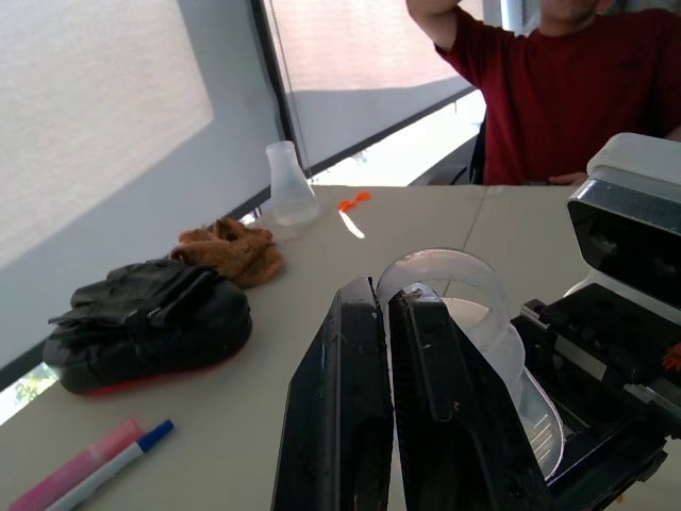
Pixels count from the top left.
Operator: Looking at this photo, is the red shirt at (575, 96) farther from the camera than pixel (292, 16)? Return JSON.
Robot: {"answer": false}
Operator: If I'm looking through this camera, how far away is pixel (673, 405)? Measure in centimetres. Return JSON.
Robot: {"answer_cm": 12.5}
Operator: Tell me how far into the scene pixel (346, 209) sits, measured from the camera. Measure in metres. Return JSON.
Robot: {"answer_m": 0.734}
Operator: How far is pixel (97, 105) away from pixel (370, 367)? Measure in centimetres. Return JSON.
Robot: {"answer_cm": 82.6}
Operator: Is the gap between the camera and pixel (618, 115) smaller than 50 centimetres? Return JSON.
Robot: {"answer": false}
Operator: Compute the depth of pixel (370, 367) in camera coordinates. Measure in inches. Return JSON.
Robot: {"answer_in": 2.6}
